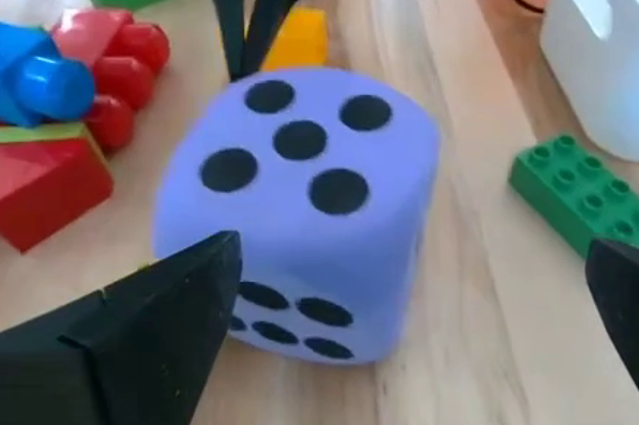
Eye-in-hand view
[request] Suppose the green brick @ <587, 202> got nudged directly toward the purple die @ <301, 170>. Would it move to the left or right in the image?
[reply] left
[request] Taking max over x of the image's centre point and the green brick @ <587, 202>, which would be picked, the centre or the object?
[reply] the object
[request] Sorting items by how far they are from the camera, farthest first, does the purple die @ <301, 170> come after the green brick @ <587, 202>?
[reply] yes
